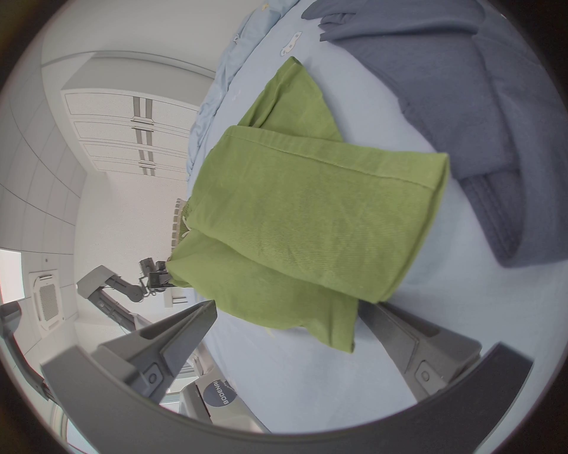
[request] distance camera the spot at pixel <156, 179>
I need it in centimeters. No need to be exact.
[reply] 191 centimeters from the camera.
[request] distance camera the spot at pixel <261, 158>
I need it in centimeters. No need to be exact.
[reply] 12 centimeters from the camera.
[request] distance camera the spot at pixel <197, 144>
I need it in centimeters. No need to be exact.
[reply] 77 centimeters from the camera.
[request] distance camera the spot at pixel <172, 136>
I need it in centimeters. No need to be exact.
[reply] 123 centimeters from the camera.
[request] distance camera the spot at pixel <173, 136>
I need it in centimeters. No need to be exact.
[reply] 122 centimeters from the camera.
